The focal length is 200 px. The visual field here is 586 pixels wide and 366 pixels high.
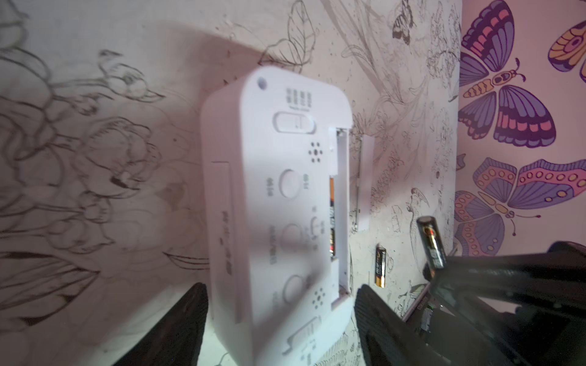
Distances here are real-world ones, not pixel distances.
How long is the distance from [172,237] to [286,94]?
8.5 cm

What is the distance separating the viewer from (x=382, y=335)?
0.237 feet

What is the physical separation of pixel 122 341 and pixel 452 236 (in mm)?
680

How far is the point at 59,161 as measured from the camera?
0.253 ft

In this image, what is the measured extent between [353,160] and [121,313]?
0.658 ft

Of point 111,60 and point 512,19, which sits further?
point 512,19

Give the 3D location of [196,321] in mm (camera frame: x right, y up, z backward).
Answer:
(-29, -46, -71)

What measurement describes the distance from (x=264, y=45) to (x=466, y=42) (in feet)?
2.183

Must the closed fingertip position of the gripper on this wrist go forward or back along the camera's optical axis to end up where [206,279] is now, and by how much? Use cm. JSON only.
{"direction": "forward", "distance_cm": 2.0}

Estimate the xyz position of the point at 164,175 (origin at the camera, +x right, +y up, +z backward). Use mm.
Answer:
(-58, 2, -100)

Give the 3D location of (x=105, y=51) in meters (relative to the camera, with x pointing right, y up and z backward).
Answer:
(-0.073, 0.049, -0.084)

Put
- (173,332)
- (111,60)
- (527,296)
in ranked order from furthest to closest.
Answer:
(527,296)
(111,60)
(173,332)

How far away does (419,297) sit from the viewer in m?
0.364

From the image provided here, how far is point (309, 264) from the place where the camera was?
0.332ft

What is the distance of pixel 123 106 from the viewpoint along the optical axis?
89 mm

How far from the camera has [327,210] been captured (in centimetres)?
10.8

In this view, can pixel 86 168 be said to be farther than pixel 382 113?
No

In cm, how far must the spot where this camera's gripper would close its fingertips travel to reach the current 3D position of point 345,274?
4.7

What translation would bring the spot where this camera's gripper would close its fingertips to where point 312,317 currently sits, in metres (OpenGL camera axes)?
(0.015, -0.015, -0.010)

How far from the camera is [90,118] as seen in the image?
0.270ft

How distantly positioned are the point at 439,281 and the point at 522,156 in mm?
575

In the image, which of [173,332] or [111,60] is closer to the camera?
[173,332]

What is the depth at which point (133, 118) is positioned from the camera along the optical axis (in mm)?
91

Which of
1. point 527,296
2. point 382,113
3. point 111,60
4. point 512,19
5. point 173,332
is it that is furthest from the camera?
point 512,19

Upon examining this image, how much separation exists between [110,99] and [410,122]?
34.5cm

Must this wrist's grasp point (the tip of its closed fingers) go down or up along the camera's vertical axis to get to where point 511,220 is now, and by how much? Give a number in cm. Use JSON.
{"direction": "down", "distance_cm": 4.1}

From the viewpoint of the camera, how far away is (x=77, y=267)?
0.269ft
